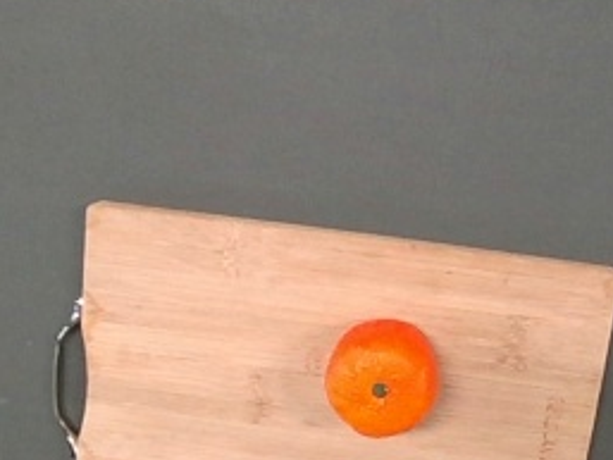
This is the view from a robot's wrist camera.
> What width must the gripper clear to close on the orange at (385, 373)?
A: 1.6 in
B: 2.6 in
B
> What distance is the orange at (385, 373) from the camera at?
A: 20.6 in
B: 44.5 in
A
